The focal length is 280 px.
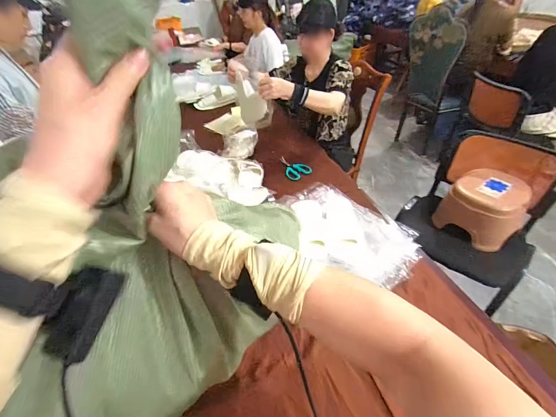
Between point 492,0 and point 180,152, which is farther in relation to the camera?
point 492,0

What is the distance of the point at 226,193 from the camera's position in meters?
0.947

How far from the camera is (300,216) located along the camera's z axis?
91.3cm

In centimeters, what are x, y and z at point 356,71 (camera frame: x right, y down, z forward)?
(44.2, -77.6, 159.5)

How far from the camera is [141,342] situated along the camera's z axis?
33.2 centimetres

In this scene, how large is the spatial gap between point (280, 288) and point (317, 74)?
1.341 m

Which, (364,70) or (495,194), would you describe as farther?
(364,70)

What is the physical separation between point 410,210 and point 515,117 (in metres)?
1.021

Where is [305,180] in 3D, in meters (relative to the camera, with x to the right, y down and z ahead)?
(0.111, -0.114, 1.125)

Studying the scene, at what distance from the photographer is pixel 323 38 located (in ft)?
4.327

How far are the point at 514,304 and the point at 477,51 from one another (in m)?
1.906

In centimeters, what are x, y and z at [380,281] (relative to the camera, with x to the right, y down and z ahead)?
(27.1, 19.4, 74.4)

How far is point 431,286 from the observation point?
0.721 metres

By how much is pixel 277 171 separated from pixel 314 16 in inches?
30.73

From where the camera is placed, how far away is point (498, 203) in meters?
1.189

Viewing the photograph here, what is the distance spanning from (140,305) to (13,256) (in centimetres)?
19.2

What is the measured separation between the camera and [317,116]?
1476mm

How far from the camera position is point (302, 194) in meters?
1.045

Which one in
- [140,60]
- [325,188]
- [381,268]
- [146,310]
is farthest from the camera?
[325,188]

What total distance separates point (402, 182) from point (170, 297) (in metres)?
2.218

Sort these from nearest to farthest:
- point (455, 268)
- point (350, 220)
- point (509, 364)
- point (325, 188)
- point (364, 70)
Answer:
point (509, 364) → point (350, 220) → point (325, 188) → point (455, 268) → point (364, 70)

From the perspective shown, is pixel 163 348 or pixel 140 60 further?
pixel 163 348

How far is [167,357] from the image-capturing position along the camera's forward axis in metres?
0.350
